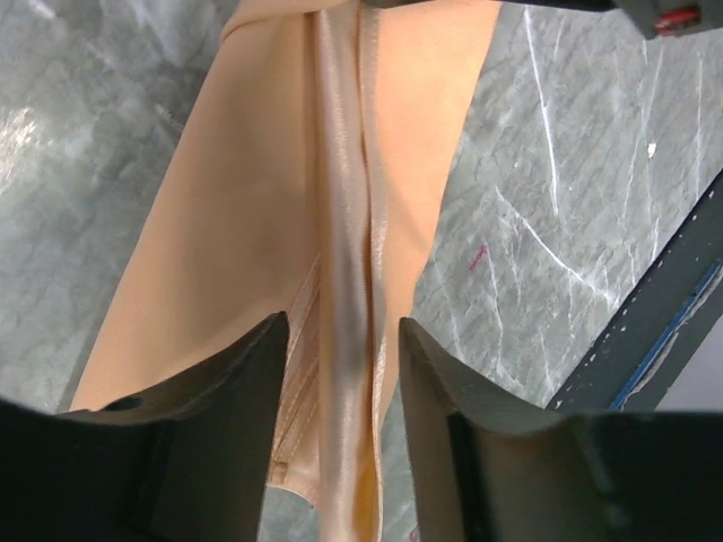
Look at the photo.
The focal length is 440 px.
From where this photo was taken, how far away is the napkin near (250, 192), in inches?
5.9 in

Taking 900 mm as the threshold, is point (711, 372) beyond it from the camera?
no

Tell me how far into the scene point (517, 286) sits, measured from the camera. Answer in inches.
9.4 in

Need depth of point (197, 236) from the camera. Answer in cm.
14.5 cm

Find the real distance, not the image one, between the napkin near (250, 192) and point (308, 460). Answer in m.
0.119 m

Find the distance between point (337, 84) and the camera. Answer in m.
0.146 m

